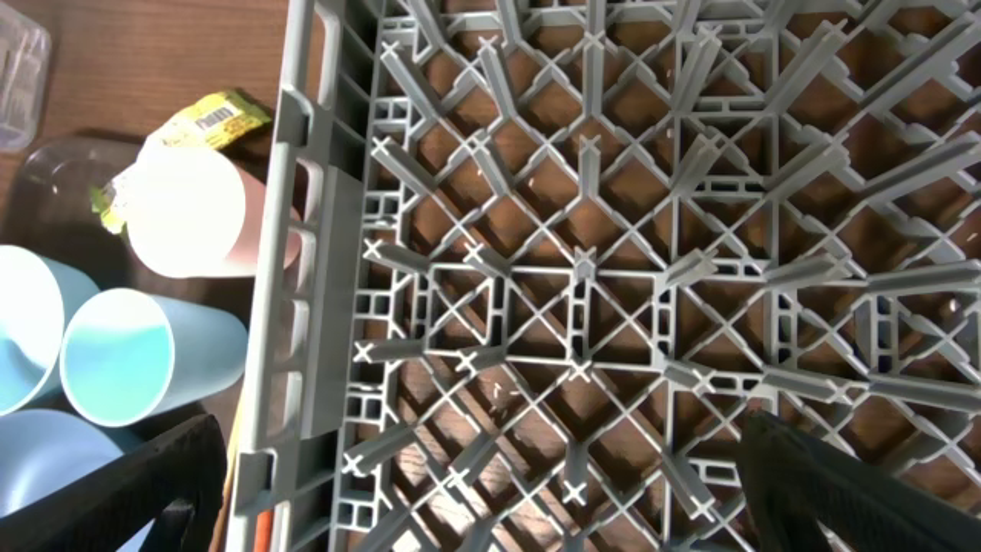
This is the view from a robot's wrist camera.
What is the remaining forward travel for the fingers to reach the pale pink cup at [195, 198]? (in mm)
Roughly 203 millimetres.
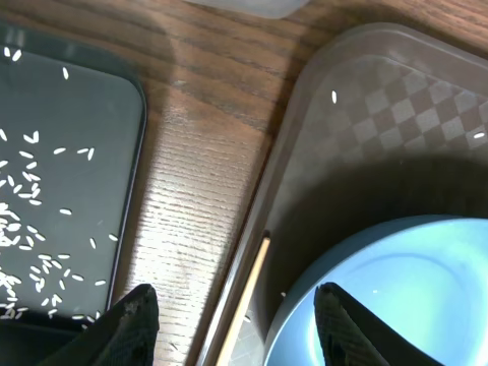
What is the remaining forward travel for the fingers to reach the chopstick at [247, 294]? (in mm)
Roughly 93 millimetres.
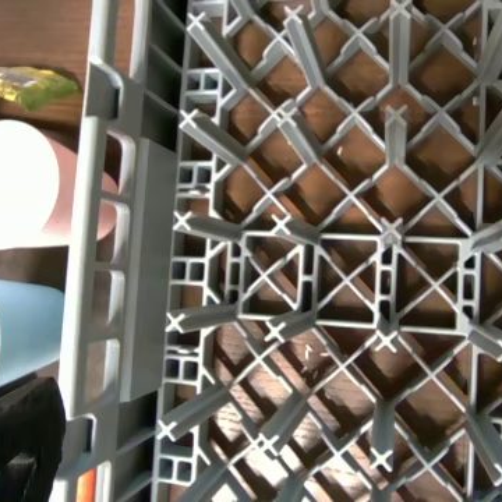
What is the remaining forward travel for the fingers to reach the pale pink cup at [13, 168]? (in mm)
Roughly 187 millimetres.
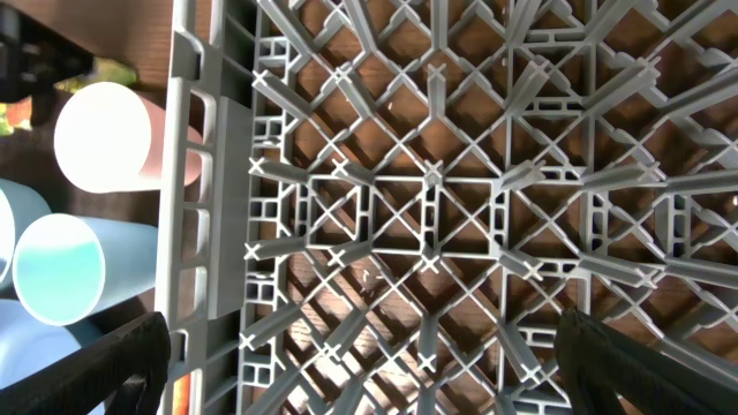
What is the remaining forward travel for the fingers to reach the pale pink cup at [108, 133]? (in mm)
Roughly 181 millimetres.
